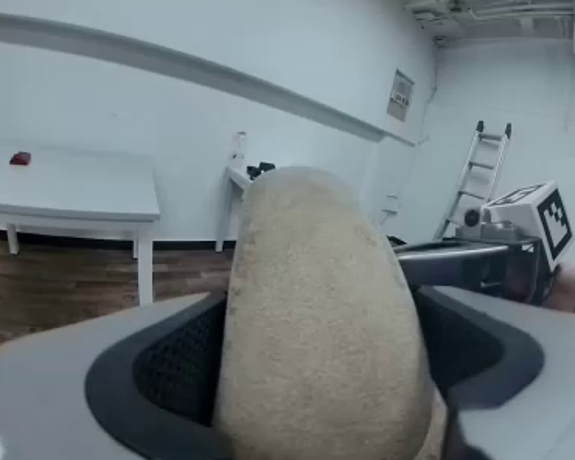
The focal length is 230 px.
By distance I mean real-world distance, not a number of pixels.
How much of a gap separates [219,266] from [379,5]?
2930mm

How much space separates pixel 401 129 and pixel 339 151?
0.960 metres

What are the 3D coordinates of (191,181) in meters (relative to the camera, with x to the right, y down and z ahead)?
(-0.730, -0.350, 1.732)

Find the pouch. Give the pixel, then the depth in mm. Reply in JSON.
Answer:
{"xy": [317, 254], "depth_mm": 85}

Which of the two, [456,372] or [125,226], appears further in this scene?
[125,226]

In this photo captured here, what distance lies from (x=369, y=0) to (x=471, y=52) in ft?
5.479

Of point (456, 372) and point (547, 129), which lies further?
point (547, 129)

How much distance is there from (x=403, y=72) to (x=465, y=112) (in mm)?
978

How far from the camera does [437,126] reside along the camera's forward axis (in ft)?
8.121

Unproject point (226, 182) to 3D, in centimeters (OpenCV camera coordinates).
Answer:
(-49.9, -36.9, 186.3)

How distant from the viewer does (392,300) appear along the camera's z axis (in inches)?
3.05

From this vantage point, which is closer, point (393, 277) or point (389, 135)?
point (393, 277)

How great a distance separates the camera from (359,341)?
71mm

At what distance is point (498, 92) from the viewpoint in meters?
1.756

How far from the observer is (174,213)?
177.7cm

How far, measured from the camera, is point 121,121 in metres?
1.321

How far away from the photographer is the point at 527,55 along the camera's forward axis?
4.382ft

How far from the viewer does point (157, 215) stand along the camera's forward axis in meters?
0.753
